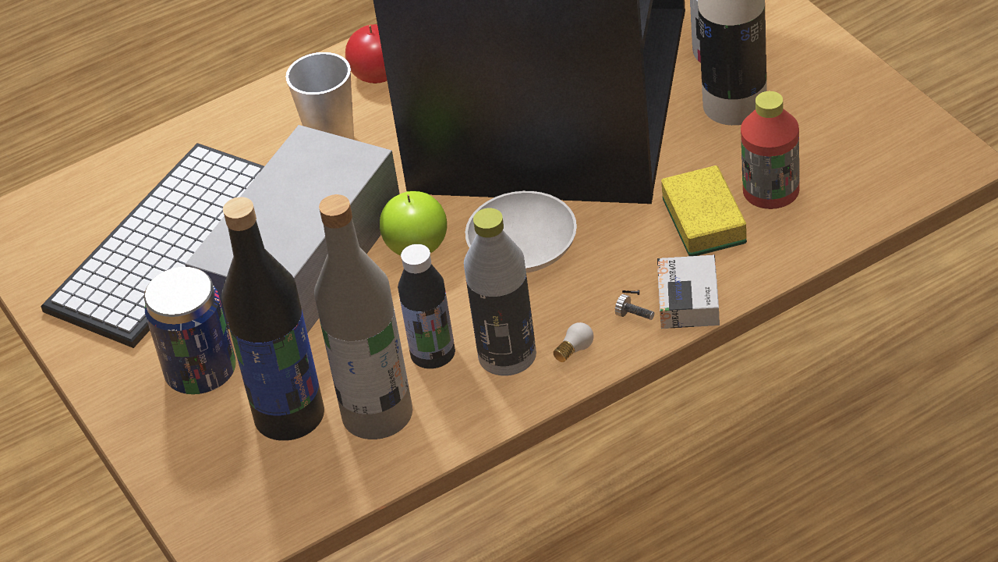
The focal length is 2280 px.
What's the camera's distance to the bottle seen at x=269, y=332? Answer in meters. Leave out the unit.
2.29

I wonder if the bulb seen at x=574, y=341 is further away from the camera than pixel x=354, y=26.
No

From the camera, how far is pixel x=352, y=71? Answer in meters. Leave out the unit.
2.78

Ranking pixel x=978, y=102 and the jar seen at x=189, y=330 by distance from the camera, which comes out farther?
pixel x=978, y=102

How far back from the lens is the bolt seen at x=628, y=307? Answer in meters. Leave out the unit.
2.47

Measure the bulb seen at x=574, y=341 to the jar seen at x=189, y=330, straight line. Answer in meters. Leave out the unit.
0.41

When you look at this photo, can you tell me which of the two, pixel x=721, y=104 or pixel x=948, y=250, is positioned farther away from the camera that took it?
pixel x=948, y=250

